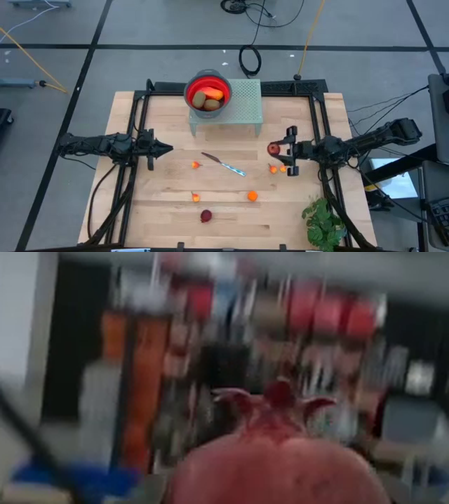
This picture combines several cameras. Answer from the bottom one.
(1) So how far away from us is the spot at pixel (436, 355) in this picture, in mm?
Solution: 4864 millimetres
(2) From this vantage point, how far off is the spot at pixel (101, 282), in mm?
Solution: 4919 millimetres
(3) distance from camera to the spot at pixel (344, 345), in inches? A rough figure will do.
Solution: 94 inches
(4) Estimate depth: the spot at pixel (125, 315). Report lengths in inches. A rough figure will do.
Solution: 111 inches
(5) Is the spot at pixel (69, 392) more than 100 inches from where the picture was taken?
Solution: yes
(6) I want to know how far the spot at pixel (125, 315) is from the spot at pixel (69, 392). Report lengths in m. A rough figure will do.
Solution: 2.34 metres
